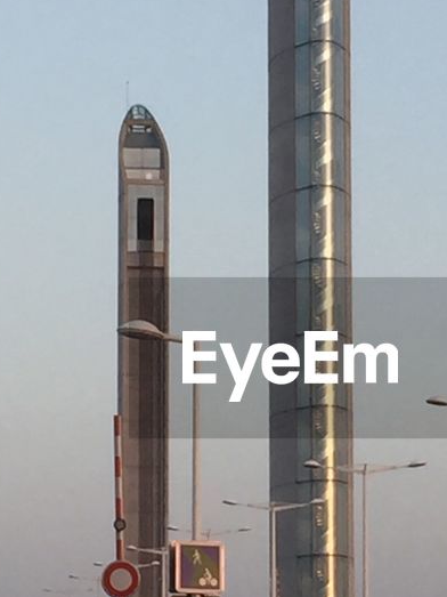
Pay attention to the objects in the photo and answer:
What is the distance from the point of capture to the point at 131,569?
2722 cm

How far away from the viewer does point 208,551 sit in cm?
2527

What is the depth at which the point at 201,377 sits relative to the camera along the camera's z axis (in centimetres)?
2832

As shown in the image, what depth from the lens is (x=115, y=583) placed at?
2751 centimetres

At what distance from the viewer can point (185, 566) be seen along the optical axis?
25.2 meters

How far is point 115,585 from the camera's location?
27490 mm
